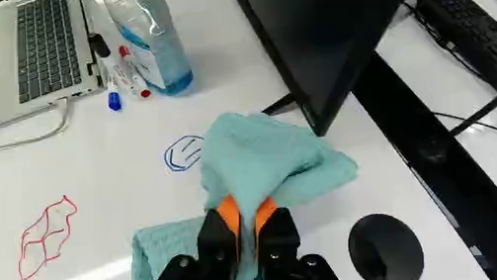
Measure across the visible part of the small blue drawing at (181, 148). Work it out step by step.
Real size: about 4.8 cm
Edge pixels: (174, 140), (194, 163)
Size in the image = sqrt((194 - 174)^2 + (163 - 140)^2) = 30 px
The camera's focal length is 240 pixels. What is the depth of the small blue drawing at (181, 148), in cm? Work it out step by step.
Distance = focal length * real size / size in the image = 240 * 4.8 / 30 = 38.4 cm
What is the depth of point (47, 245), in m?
0.30
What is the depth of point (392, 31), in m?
0.44
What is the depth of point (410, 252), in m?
0.29
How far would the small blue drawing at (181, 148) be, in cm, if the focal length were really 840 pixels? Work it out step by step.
Distance = focal length * real size / size in the image = 840 * 4.8 / 30 = 134.4 cm
